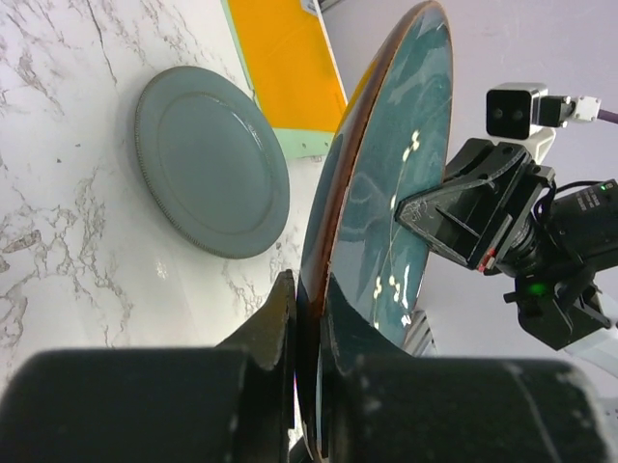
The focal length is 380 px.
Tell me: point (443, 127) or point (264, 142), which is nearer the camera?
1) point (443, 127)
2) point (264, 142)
1) point (443, 127)
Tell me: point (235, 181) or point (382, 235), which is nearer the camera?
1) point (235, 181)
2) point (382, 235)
2) point (382, 235)
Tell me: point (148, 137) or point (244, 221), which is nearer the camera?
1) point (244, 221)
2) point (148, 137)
2) point (148, 137)
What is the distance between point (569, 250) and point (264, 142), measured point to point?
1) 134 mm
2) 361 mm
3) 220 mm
2) 361 mm
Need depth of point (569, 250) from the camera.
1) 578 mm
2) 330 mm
2) 330 mm
